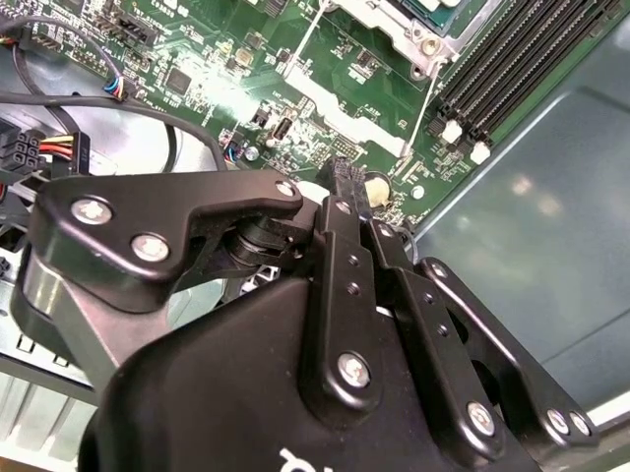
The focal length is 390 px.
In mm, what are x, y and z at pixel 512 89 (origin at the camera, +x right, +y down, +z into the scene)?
(102, -74, 198)

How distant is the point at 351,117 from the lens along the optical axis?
0.693 ft

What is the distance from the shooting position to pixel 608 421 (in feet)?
0.348

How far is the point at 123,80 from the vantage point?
0.203m

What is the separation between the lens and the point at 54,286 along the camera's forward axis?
69 mm

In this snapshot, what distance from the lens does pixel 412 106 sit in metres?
0.207

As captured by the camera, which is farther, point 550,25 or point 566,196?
point 550,25

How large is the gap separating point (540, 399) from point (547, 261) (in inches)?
3.09

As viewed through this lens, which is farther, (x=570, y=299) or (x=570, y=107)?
(x=570, y=107)

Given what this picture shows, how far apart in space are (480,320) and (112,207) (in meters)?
0.098

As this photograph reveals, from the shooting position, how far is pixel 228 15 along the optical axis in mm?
186

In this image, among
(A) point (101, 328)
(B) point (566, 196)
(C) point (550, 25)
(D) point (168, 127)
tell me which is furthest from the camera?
(D) point (168, 127)

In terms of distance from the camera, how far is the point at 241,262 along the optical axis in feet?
0.372

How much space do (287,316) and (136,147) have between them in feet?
0.666

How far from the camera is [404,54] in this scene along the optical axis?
181mm

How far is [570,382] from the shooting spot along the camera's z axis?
120mm

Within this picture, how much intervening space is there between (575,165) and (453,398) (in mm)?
141

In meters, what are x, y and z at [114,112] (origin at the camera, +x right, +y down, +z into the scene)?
(-0.116, -0.072, 0.228)

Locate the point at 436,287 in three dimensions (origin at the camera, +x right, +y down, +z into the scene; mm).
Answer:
(37, 16, 117)

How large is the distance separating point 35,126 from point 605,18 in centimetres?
31.0

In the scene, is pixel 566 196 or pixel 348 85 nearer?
pixel 566 196

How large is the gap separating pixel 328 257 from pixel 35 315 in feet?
0.203

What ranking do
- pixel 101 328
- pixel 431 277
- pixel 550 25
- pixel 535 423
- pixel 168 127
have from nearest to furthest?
pixel 101 328
pixel 535 423
pixel 431 277
pixel 550 25
pixel 168 127
